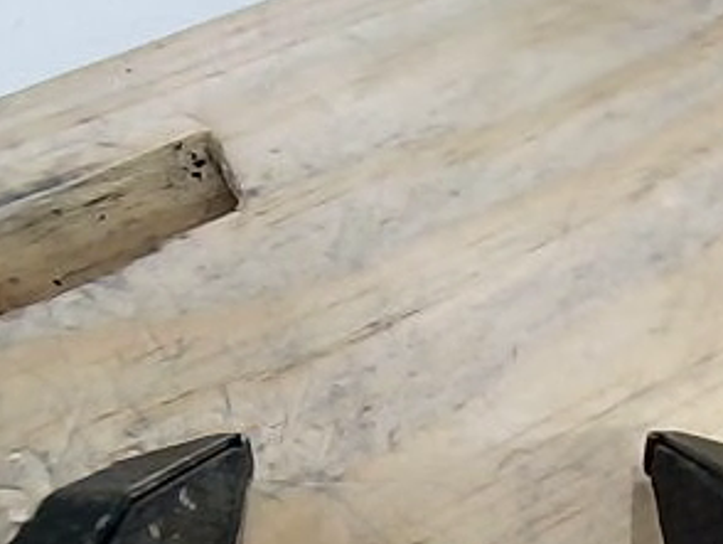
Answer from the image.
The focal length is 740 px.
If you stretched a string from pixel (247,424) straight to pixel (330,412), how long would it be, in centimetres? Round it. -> 1 cm
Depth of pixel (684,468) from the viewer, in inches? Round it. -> 3 in
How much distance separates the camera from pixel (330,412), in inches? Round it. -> 4 in
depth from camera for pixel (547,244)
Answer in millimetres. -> 115 mm
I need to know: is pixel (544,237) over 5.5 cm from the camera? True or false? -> true
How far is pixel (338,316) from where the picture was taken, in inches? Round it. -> 4 in
